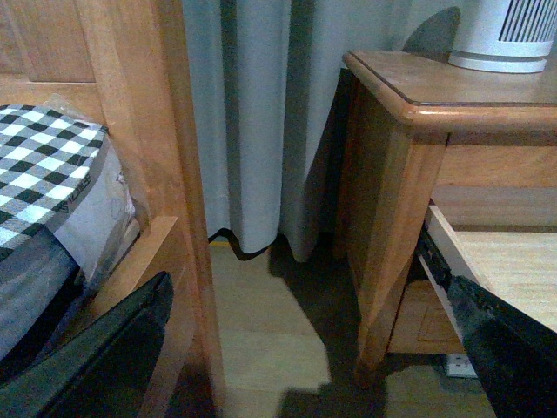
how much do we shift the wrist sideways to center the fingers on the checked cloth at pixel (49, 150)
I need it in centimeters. Left 17.2 cm.
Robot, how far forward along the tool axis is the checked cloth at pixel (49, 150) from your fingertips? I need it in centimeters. About 15.8 cm.
